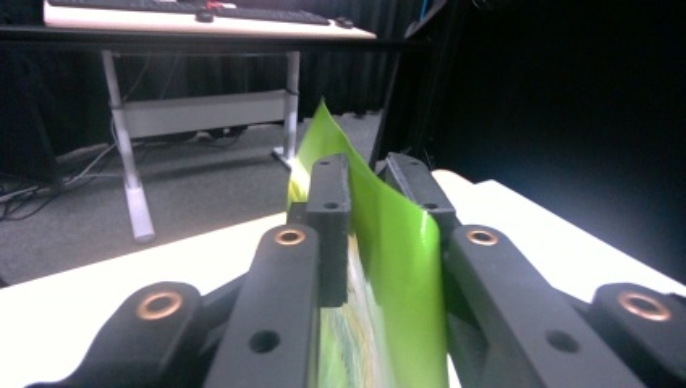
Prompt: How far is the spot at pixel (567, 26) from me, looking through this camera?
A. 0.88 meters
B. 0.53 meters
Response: A. 0.88 meters

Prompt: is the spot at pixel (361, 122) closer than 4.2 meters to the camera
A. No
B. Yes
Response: B. Yes

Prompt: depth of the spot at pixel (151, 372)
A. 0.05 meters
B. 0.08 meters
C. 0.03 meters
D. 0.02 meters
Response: A. 0.05 meters

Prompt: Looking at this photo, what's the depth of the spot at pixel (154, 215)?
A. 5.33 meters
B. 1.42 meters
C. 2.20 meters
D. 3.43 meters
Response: B. 1.42 meters

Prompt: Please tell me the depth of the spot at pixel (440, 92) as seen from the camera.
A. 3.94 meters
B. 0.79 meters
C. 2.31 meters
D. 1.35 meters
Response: D. 1.35 meters

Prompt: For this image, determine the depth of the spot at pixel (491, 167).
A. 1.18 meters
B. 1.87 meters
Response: A. 1.18 meters

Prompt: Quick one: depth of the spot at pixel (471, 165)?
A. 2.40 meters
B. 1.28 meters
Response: B. 1.28 meters

